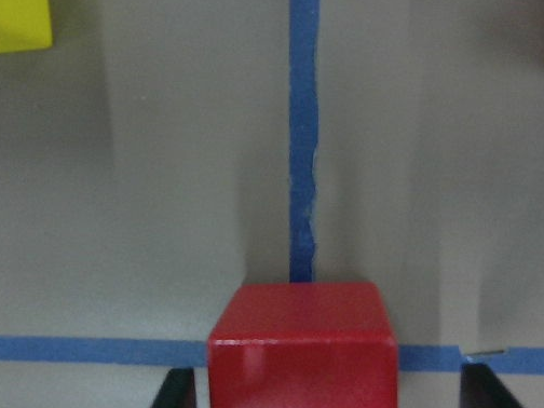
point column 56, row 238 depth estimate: 185 mm
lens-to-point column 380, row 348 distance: 127 mm
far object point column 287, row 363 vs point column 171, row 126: point column 171, row 126
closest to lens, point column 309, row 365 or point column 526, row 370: point column 309, row 365
